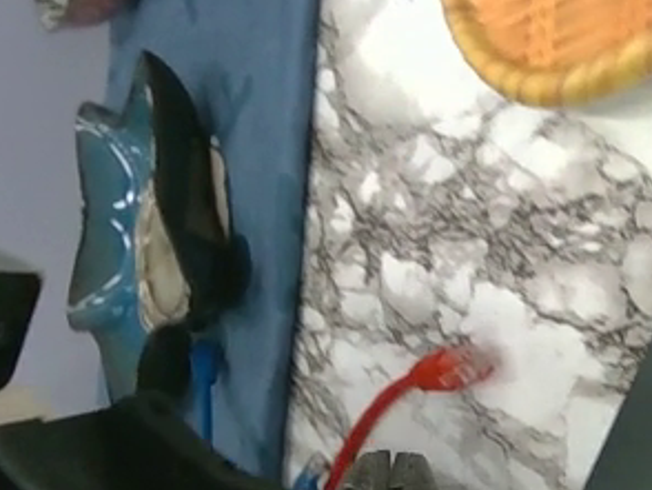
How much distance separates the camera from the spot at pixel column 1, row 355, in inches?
Somewhere near 10.7 inches.

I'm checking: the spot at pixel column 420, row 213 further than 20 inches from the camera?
no

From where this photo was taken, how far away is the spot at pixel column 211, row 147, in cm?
48.2 centimetres from the camera.

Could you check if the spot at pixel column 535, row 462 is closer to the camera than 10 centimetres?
no

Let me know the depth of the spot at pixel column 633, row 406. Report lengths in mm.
That's 204 millimetres.

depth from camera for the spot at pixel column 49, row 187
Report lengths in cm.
Estimated at 66.0 centimetres.

